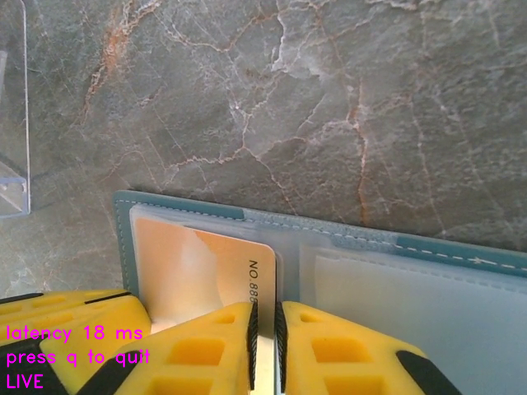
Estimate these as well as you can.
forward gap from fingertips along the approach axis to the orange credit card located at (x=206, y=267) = 1.3 centimeters.
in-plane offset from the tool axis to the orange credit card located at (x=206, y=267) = 2.0 centimeters to the left and 0.7 centimeters up.
